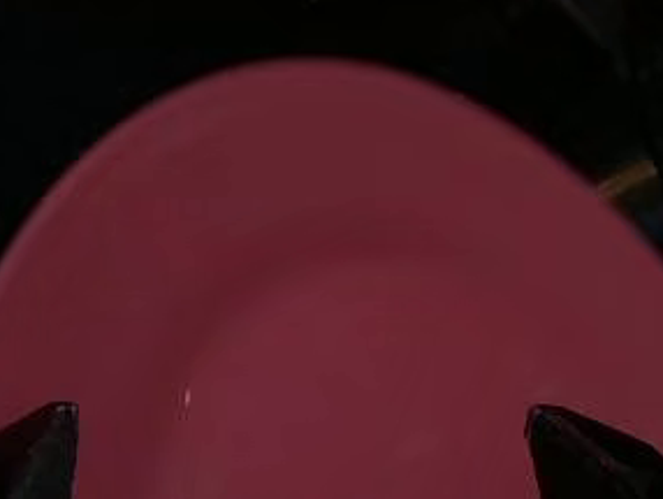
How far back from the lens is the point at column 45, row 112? About 16.9cm
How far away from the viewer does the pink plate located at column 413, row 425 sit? About 18.0cm
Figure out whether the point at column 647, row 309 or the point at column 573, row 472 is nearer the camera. The point at column 573, row 472
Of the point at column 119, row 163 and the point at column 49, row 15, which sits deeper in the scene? The point at column 49, row 15
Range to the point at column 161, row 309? About 14.4cm
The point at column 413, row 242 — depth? About 20.0cm
